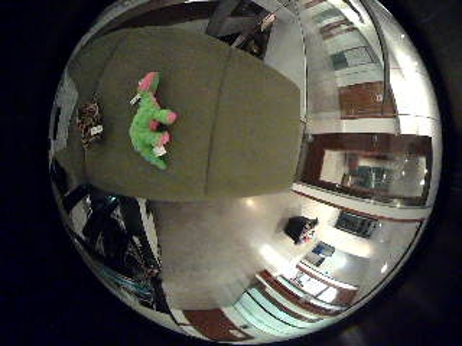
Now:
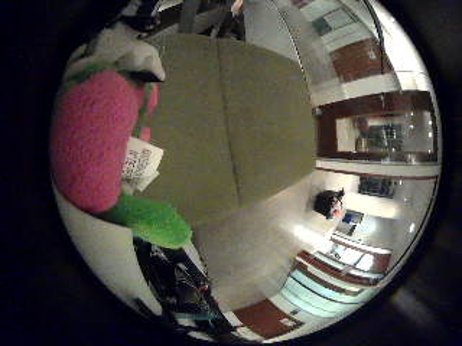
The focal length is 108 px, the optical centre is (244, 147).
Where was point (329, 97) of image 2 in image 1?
[326, 127]
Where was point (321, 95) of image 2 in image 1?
[317, 124]
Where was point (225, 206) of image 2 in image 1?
[191, 194]
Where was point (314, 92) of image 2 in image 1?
[311, 120]
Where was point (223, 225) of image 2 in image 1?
[189, 220]
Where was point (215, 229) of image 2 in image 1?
[181, 222]
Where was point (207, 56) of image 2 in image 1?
[217, 61]
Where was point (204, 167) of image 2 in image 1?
[183, 152]
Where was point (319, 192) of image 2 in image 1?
[293, 216]
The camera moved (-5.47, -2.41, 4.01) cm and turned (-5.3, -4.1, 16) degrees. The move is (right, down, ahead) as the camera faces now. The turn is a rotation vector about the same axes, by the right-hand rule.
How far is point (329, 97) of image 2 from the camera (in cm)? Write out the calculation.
In image 1: (326, 127)
Lens distortion: too large to triangulate
Depth ≈ 118.2 cm
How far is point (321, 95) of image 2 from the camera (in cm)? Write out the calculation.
In image 1: (317, 124)
Lens distortion: too large to triangulate
Depth ≈ 129.3 cm
